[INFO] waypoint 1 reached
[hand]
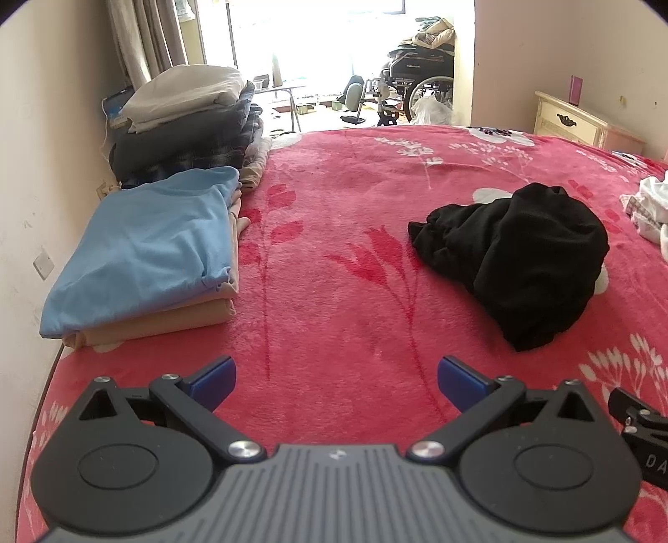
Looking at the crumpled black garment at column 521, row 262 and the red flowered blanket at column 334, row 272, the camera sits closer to the crumpled black garment.
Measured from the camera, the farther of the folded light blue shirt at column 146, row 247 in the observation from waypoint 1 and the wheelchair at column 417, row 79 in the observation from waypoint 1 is the wheelchair.
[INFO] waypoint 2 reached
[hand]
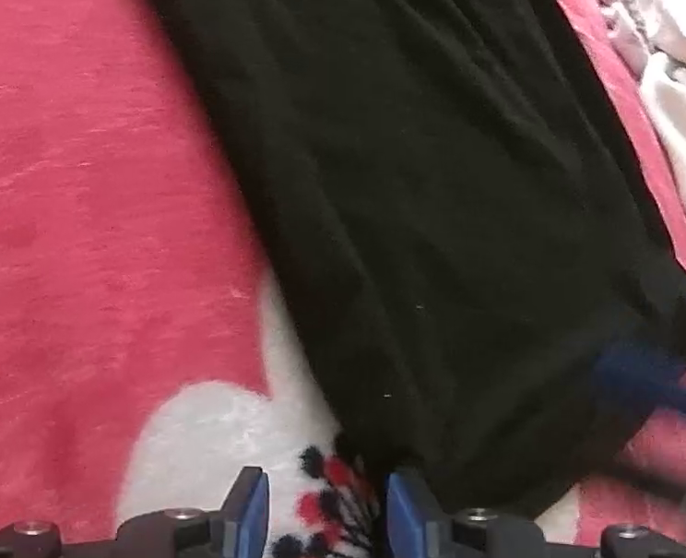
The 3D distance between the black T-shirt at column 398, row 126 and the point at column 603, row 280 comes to 0.174 metres.
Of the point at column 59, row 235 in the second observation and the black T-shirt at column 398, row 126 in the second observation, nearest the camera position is the point at column 59, row 235 in the second observation.
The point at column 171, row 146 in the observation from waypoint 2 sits 0.225 metres from the camera.
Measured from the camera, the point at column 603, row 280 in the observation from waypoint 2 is 0.394 metres away.
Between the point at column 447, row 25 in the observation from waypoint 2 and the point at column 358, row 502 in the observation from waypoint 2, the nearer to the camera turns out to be the point at column 358, row 502 in the observation from waypoint 2.
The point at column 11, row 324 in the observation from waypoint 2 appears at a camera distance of 0.168 metres.
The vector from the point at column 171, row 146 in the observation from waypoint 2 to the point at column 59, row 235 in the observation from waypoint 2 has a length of 0.056 metres.
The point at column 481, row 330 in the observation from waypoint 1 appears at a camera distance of 0.271 metres.
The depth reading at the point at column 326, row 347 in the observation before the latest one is 0.276 metres.
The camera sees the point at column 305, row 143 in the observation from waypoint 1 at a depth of 0.643 metres.
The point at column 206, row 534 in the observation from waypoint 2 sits 0.099 metres from the camera.
